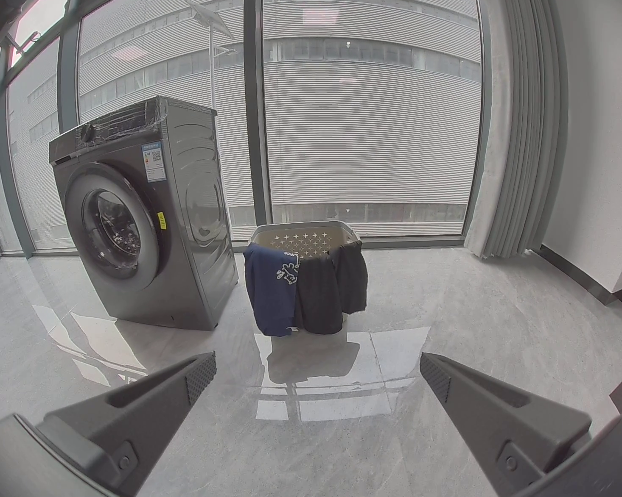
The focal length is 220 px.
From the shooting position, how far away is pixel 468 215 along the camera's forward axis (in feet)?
4.657

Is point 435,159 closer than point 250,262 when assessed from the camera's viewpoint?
No

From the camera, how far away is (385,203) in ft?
4.614

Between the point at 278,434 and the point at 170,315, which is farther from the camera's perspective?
the point at 170,315

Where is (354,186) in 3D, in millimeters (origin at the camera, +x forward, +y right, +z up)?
(1353, 275, 394)

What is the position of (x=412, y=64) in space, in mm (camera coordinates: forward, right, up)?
(1004, 606, 1106)

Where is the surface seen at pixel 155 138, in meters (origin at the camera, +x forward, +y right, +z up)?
(0.483, -0.421, 0.297)

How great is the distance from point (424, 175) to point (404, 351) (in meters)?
1.130

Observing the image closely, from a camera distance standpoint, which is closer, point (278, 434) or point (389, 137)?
point (278, 434)

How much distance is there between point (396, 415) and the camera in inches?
20.21

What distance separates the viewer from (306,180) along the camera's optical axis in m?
1.331

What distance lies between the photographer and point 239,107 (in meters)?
1.086

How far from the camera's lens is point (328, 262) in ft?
2.259

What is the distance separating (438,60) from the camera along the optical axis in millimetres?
979

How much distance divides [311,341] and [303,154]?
102.4 centimetres

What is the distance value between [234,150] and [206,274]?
806mm

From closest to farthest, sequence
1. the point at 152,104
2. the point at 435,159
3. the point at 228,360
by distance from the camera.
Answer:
1. the point at 152,104
2. the point at 228,360
3. the point at 435,159

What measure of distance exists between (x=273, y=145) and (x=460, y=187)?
1301 mm

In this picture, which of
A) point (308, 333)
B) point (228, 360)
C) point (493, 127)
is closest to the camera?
point (228, 360)

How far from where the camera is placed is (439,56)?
38.03 inches

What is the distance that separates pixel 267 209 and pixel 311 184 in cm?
31.1

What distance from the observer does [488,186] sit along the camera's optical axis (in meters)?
1.095

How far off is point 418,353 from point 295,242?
64.5 centimetres
